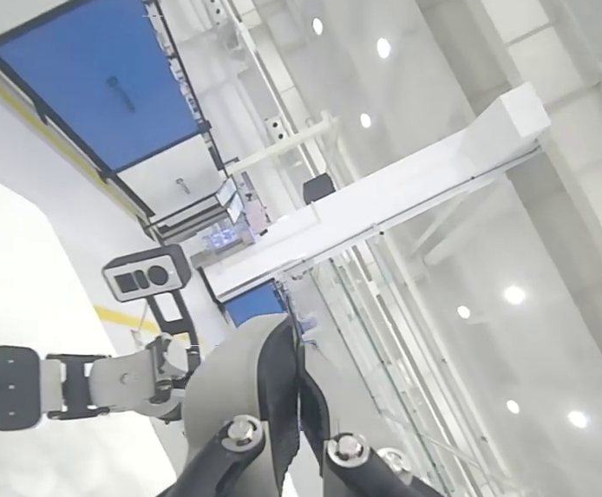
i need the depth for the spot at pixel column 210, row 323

Estimated at 3.90 meters.

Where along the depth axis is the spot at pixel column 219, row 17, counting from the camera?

5.85 meters or so.

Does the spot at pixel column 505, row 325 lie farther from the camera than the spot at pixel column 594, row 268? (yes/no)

yes

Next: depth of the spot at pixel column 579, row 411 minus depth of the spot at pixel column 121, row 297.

Around 3.38 meters, I think.

